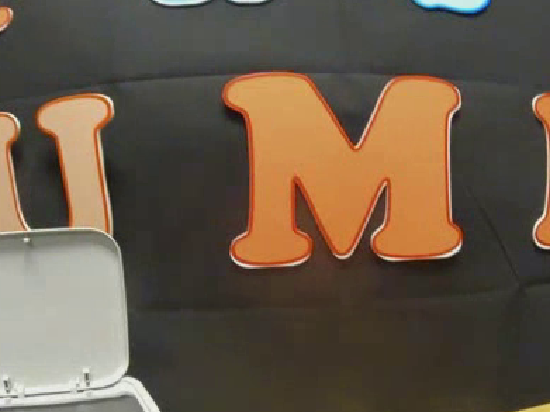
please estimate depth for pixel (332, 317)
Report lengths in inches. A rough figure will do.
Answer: About 28 inches from the camera.
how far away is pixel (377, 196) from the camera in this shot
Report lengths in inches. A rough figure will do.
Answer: 27 inches from the camera.
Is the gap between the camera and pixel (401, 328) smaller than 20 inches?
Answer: no
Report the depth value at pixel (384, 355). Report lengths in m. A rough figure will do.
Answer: 0.73 metres, roughly.
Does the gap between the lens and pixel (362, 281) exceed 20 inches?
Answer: yes
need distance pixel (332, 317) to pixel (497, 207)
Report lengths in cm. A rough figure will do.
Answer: Around 35 centimetres.
